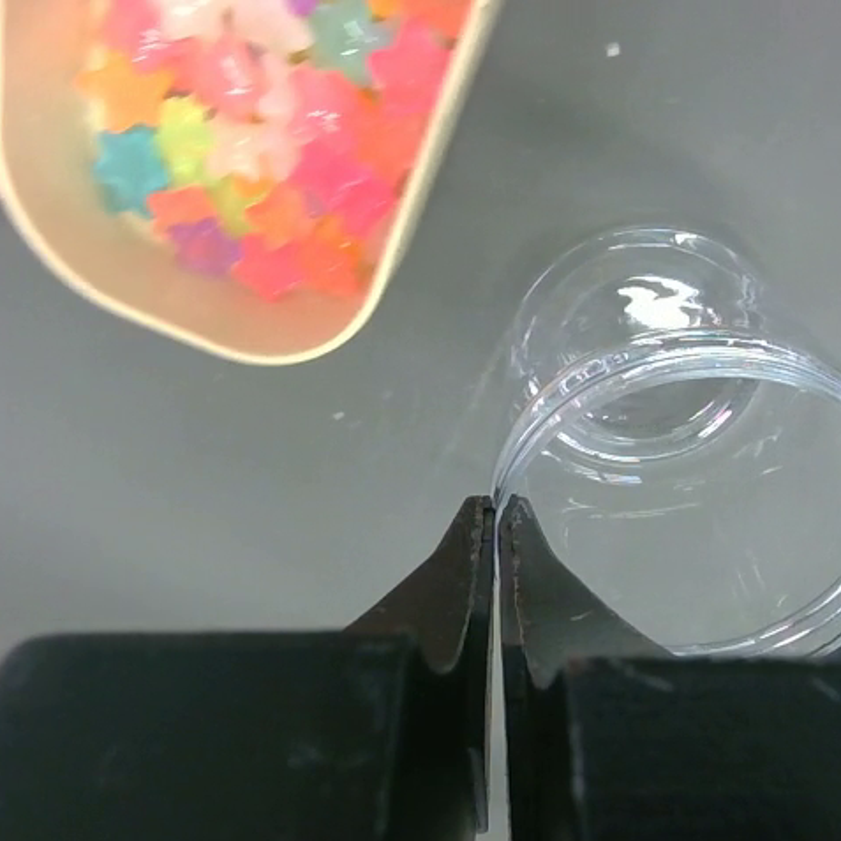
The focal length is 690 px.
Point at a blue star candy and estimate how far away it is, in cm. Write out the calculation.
Pixel: (129, 171)
Edge pixels: (124, 132), (137, 212)
Apparent size = sqrt((137 - 124)^2 + (212 - 132)^2) = 81 px
Physical size ≈ 2.2 cm
Distance from the camera = focal length * physical size / apparent size = 690 * 2.2 / 81 = 18.7 cm
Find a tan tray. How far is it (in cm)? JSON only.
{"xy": [36, 36], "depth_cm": 16.4}
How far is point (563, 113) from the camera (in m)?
0.19
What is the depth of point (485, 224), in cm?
20.9
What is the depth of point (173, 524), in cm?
29.2
